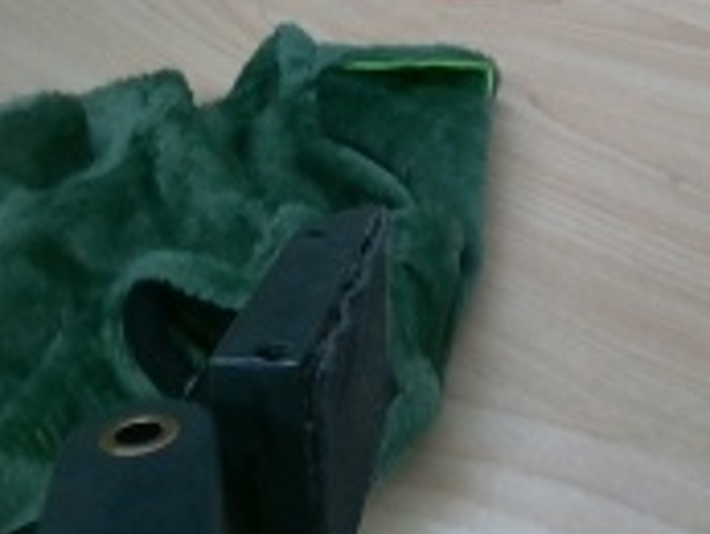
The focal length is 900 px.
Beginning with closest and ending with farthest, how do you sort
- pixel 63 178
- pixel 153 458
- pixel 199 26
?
pixel 153 458 → pixel 63 178 → pixel 199 26

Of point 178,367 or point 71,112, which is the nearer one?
point 178,367

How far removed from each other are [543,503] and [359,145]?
0.353ft

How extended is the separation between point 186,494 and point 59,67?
308 millimetres

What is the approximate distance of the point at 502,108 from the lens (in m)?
0.279

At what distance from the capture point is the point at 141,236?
259 millimetres

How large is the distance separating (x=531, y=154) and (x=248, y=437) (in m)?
0.205

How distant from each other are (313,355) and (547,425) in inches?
5.79

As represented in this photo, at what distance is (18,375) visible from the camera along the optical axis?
230 mm

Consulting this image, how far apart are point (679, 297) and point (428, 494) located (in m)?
0.081

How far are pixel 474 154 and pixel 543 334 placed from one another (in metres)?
0.053

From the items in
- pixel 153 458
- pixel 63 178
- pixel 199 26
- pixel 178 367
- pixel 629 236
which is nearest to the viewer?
pixel 153 458

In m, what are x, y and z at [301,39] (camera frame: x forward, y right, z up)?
(0.289, -0.016, 0.073)

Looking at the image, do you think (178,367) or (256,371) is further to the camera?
(178,367)

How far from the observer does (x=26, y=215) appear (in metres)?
0.252

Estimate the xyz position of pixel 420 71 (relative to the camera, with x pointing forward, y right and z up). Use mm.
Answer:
(259, 20, 57)

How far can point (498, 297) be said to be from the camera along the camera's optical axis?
0.236 metres

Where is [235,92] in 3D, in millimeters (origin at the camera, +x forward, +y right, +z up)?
(299, -37, 57)

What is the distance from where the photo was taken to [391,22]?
1.050ft

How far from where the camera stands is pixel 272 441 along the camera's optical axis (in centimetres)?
7.4

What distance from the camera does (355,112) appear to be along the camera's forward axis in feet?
0.834

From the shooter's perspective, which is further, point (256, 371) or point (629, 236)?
point (629, 236)

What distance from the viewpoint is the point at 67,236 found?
0.251 m
